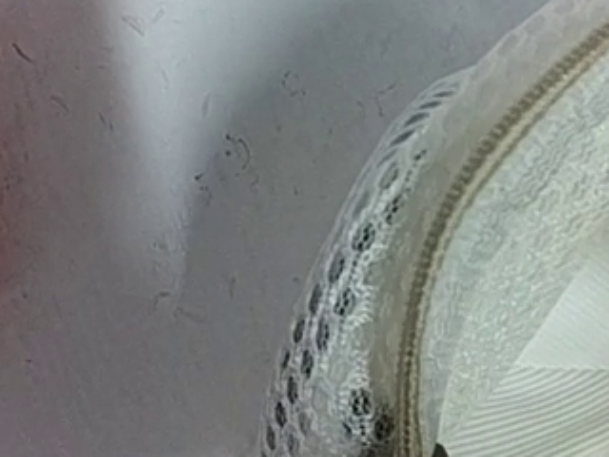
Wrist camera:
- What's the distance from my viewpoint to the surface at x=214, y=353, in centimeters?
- Along the camera's viewing axis, the surface at x=214, y=353 is 15.1 centimeters out.
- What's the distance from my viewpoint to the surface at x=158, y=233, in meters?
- The z-distance from the camera to the surface at x=158, y=233 is 0.148 meters.
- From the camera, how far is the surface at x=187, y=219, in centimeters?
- The surface at x=187, y=219 appears at a camera distance of 14.9 centimeters.
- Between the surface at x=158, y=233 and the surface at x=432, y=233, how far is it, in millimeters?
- Straight-line distance, the surface at x=432, y=233 to the surface at x=158, y=233: 88 millimeters.
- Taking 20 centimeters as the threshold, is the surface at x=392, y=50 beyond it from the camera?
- no
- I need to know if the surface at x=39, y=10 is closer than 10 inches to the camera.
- yes
